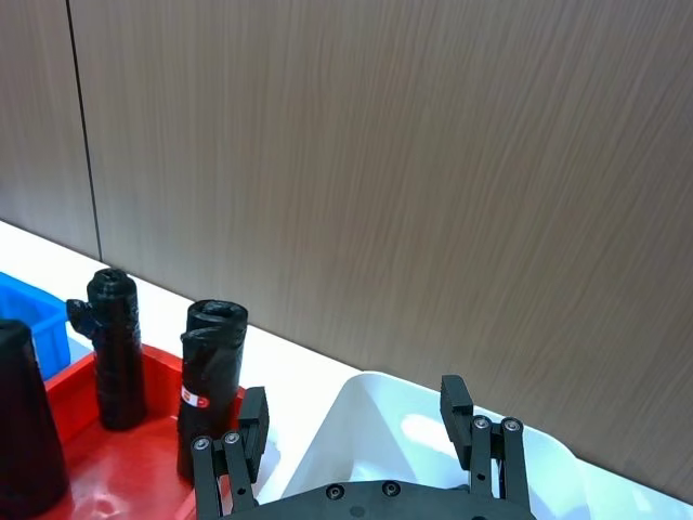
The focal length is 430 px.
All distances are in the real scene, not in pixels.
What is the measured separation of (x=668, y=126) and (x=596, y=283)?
14.1 centimetres

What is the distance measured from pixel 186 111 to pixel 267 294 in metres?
0.240

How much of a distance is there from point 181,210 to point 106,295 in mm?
228

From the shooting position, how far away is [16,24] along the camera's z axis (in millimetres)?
528

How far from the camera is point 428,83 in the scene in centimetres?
37.4

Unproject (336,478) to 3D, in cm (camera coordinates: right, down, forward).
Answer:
(-0.8, 20.3, 39.5)

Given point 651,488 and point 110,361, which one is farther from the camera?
point 651,488

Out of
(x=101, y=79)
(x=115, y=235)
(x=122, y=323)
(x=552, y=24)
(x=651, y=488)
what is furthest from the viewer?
(x=115, y=235)

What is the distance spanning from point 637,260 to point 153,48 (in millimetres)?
533

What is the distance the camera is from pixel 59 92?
547 millimetres

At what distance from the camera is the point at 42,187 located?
24.85 inches

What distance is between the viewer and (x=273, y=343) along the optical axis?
1.842 ft

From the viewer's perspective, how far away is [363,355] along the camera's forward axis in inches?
21.15

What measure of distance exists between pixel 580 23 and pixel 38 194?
0.723m

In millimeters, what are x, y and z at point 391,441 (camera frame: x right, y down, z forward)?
(43, 167, 391)

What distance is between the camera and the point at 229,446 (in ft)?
0.441

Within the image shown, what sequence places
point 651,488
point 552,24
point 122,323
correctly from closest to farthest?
point 552,24 → point 122,323 → point 651,488

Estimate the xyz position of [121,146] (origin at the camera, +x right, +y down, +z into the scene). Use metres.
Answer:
(-0.286, -0.147, 0.545)

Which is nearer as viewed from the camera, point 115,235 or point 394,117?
point 394,117

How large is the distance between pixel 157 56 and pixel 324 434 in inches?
17.19

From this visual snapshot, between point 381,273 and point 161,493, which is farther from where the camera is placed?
point 381,273

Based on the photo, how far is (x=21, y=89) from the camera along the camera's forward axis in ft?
1.865

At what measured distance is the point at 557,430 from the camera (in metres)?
0.474
